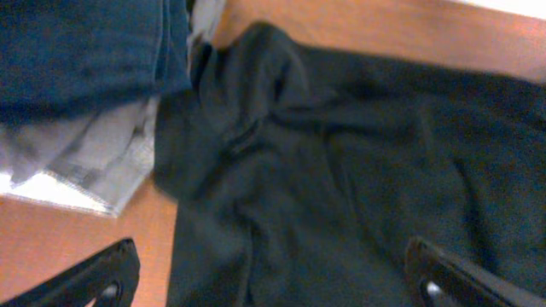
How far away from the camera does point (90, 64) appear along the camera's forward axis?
0.179m

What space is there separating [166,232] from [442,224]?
0.802 ft

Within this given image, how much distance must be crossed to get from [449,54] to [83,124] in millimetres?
360

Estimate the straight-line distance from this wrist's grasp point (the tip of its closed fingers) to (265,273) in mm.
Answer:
148

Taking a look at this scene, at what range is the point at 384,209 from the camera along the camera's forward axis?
0.253 meters

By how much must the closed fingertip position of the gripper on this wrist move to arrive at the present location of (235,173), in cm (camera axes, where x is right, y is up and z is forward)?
(-3.3, 1.7, 15.0)

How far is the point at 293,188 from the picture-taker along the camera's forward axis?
0.248m

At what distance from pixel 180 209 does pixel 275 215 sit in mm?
81

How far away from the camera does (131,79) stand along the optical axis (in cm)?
18.9

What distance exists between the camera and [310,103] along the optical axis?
270mm

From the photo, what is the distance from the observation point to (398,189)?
259mm

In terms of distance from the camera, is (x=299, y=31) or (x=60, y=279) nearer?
(x=60, y=279)

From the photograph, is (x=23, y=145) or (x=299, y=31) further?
(x=299, y=31)

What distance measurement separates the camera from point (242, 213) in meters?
0.238

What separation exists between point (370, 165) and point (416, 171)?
47 millimetres

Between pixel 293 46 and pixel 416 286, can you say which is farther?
pixel 293 46

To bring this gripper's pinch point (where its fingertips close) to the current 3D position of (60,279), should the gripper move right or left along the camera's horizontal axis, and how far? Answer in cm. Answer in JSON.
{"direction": "left", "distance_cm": 5.0}

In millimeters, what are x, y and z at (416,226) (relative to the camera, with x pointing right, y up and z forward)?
(130, -66, 252)

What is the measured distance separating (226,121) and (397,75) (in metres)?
0.184

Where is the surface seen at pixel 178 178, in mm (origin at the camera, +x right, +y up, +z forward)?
(-82, -21, 239)

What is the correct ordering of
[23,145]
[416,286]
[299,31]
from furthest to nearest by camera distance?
[299,31] > [23,145] > [416,286]

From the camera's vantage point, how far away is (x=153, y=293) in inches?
8.48

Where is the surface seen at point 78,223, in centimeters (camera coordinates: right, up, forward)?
(-15.8, -5.5, 22.1)

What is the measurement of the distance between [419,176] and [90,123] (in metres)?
0.288

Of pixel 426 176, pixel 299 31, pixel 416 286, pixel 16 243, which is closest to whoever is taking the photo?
pixel 416 286

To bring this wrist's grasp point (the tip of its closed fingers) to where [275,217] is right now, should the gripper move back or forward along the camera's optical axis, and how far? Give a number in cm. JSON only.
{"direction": "forward", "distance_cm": 14.5}

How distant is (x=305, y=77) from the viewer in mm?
276
